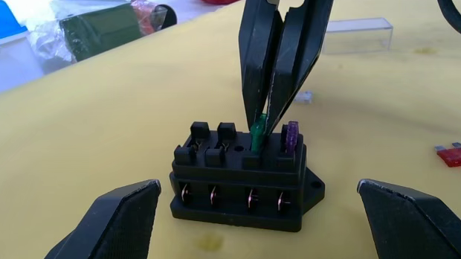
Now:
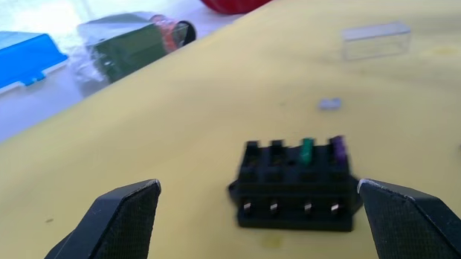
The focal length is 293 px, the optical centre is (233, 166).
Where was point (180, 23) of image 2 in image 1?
[159, 6]
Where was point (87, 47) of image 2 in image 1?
[54, 22]
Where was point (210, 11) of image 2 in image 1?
[197, 0]
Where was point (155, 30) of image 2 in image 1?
[131, 10]
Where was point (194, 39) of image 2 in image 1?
[173, 24]
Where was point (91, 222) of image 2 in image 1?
on the gripper
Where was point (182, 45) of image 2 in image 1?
[159, 30]
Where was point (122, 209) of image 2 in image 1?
on the gripper
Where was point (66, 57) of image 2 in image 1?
[26, 29]
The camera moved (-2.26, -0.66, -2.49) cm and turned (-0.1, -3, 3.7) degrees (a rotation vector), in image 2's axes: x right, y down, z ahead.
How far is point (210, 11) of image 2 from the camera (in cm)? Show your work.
Same point in image 1: (197, 0)
Lens distortion: small
Without the rotation = (197, 0) rotated by (0.1, 3, -3.7) degrees = (202, 2)
Parallax in y = 2 - 11 = -9 px, too small to triangulate
Estimated depth ~ 80.5 cm
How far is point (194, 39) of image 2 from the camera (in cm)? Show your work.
Same point in image 1: (173, 24)
Lens distortion: small
Without the rotation = (173, 24) rotated by (0.1, 3, -3.7) degrees = (180, 28)
Parallax in x = 180 - 194 = -14 px
Pixels from centre = 180 - 233 = -53 px
Depth = (focal length * move right - pixels from centre * move ahead) / parallax = (293 * (-2.26) - (-53) * (-2.49)) / (-14) = (-662.18 - 131.97) / (-14) = -794.15 / (-14) = 56.7 cm
